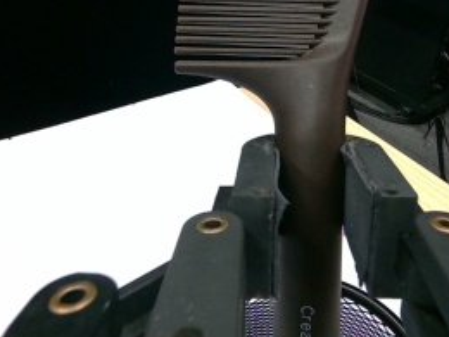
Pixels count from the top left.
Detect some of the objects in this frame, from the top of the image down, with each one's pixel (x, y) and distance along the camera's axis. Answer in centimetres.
black cable: [358, 106]; 161.4 cm
black cable: [439, 128]; 147.4 cm

